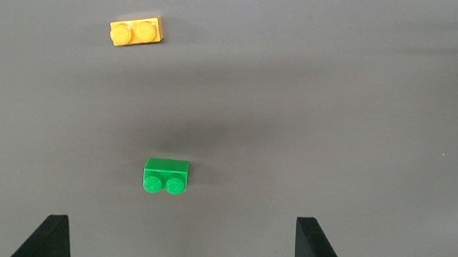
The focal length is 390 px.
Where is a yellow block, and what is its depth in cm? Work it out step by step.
Pixel: (144, 31)
Endpoints: (110, 34), (162, 28)
Apparent size = √((162 − 110)² + (34 − 28)²) = 52 px
True size ≈ 6.9 cm
Depth = focal length × true size / apparent size = 390 × 6.9 / 52 = 51.8 cm
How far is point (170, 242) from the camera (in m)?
0.631
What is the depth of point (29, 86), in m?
0.565
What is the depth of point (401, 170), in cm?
59.3
